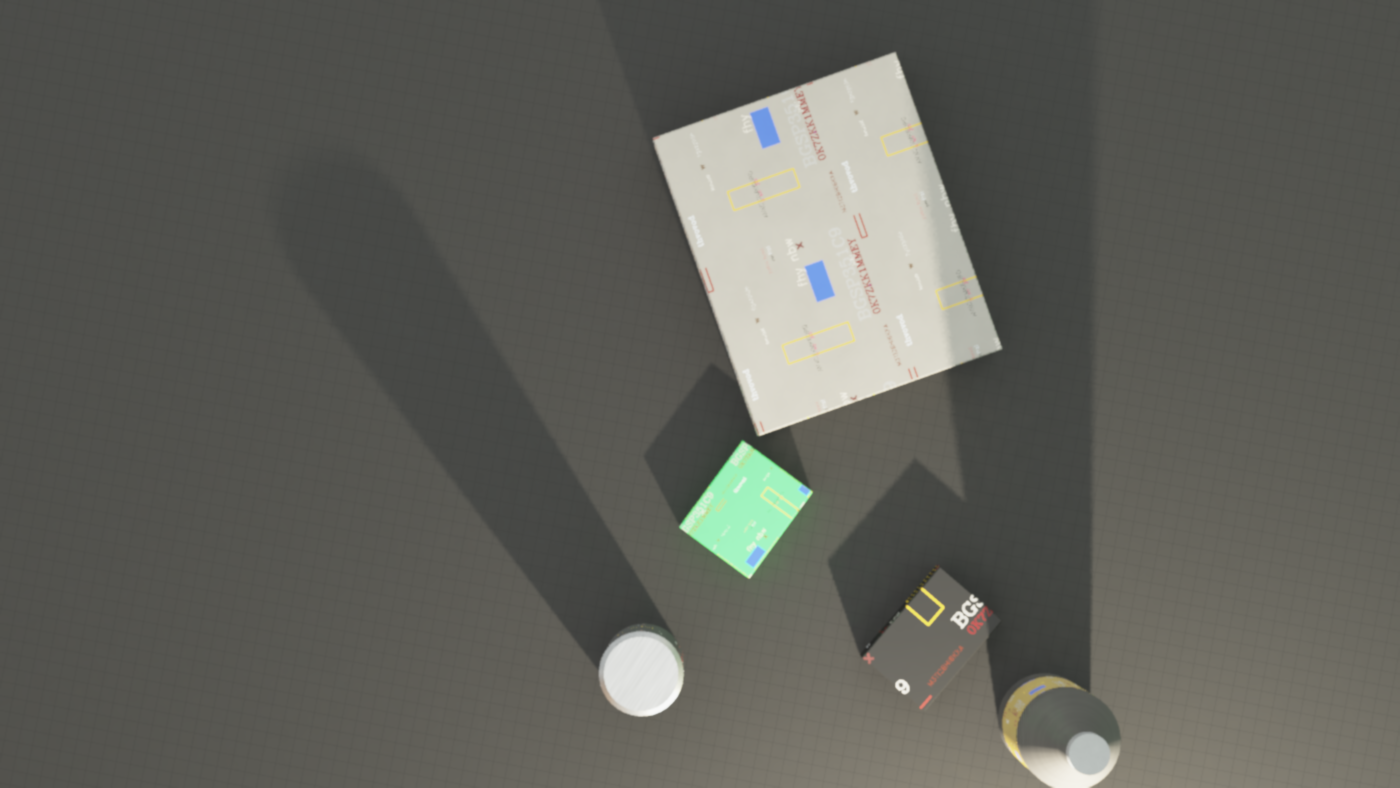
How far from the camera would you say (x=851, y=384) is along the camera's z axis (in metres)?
2.52

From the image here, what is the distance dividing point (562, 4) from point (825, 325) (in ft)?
1.14

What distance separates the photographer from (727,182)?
252.3 cm

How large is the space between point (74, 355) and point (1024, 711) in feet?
2.72

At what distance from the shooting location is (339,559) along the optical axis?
2579 millimetres

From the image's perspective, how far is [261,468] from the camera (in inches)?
101.61

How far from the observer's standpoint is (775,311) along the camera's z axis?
2.52m

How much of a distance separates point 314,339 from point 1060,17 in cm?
66.8

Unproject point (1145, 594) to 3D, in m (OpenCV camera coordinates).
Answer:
(0.365, 0.164, 2.578)

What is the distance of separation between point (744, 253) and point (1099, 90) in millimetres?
330

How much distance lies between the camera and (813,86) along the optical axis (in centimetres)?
252.4

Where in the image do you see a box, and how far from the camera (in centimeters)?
(826, 243), 252.2 centimeters

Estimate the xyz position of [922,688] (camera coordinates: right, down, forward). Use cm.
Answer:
(18.0, 23.8, 254.0)

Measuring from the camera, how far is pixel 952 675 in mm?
2540

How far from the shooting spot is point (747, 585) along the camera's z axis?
2.58 metres
